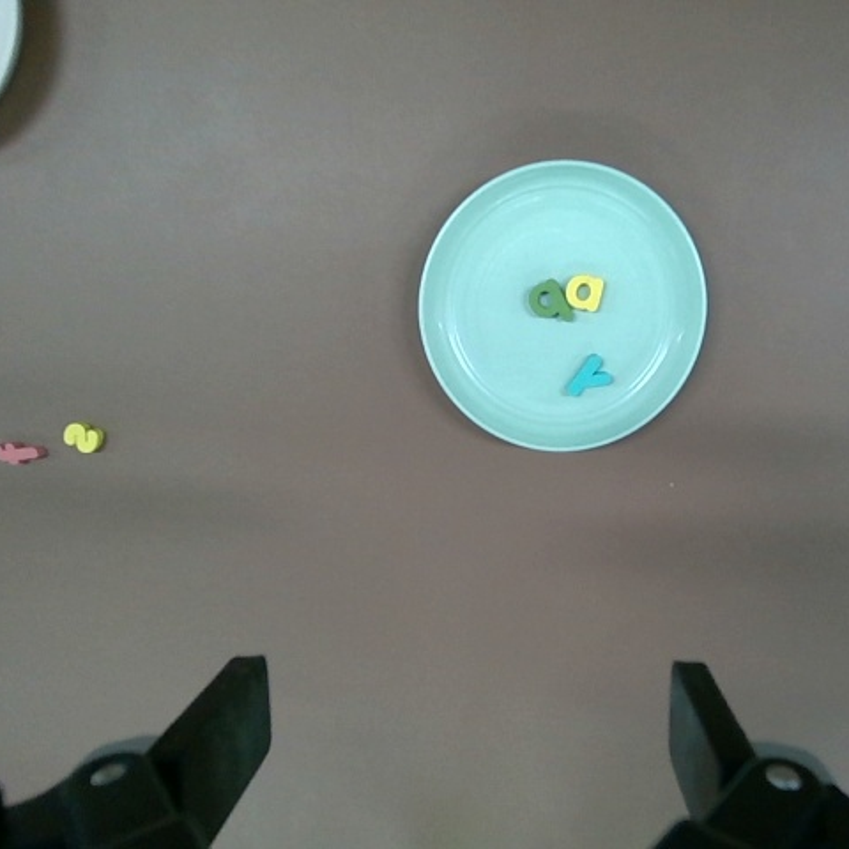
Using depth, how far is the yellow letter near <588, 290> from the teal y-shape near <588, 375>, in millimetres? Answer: 60 millimetres.
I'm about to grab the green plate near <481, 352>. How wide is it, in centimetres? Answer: 19.9 centimetres.
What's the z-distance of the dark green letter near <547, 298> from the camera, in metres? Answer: 0.485 metres.
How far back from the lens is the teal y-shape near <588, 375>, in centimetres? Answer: 49.4 centimetres.
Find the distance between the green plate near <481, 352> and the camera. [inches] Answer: 19.4 inches.
